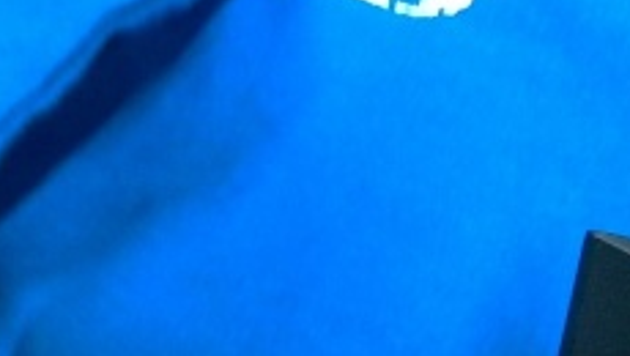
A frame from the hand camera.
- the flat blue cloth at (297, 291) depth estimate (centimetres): 11
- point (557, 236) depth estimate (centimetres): 12
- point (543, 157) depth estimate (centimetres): 13
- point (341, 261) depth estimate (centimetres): 11
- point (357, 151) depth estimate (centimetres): 13
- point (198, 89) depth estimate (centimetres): 13
